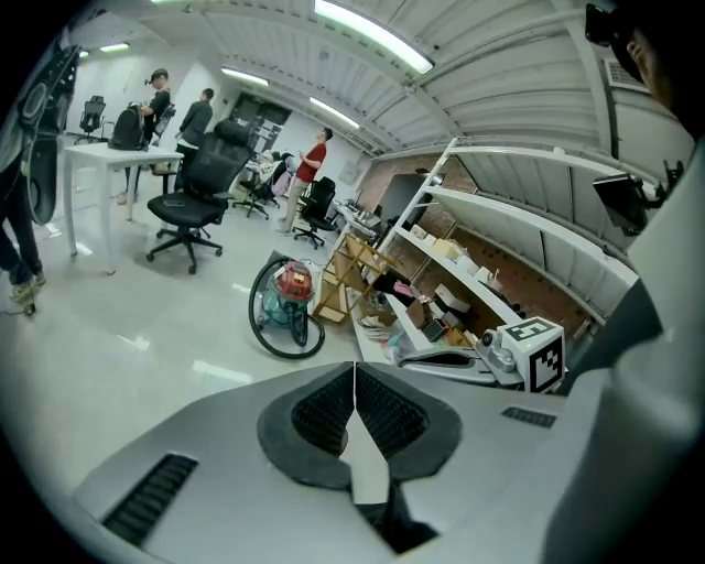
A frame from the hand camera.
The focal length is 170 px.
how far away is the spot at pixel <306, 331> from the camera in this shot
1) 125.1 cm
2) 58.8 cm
1) 125.1 cm
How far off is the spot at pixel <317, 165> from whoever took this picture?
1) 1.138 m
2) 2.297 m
2) 2.297 m
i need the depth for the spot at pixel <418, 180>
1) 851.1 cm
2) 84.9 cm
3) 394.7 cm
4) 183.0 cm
4) 183.0 cm
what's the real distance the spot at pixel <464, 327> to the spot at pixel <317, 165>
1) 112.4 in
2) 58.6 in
1) 112.4 in
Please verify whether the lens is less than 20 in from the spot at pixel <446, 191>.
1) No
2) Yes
1) No
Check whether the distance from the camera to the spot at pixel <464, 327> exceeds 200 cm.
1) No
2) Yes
1) No
